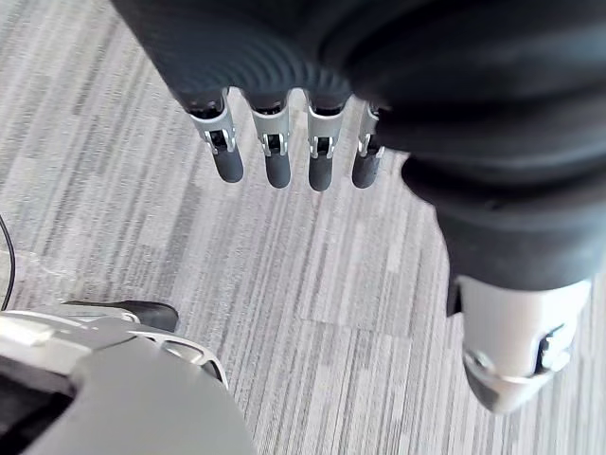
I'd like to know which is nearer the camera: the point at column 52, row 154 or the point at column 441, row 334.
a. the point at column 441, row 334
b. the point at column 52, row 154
b. the point at column 52, row 154

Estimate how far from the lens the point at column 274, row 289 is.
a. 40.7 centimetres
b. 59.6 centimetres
b. 59.6 centimetres

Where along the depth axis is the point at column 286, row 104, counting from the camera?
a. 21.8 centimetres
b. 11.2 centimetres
b. 11.2 centimetres

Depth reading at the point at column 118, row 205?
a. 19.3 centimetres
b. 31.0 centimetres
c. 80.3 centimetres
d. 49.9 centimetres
d. 49.9 centimetres

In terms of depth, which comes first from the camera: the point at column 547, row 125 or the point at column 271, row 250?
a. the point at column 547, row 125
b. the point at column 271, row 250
a. the point at column 547, row 125

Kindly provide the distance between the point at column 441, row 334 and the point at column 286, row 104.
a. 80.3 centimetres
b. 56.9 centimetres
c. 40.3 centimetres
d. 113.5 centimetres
a. 80.3 centimetres

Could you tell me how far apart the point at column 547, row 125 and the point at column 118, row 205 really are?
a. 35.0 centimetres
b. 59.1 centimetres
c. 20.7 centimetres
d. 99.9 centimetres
b. 59.1 centimetres

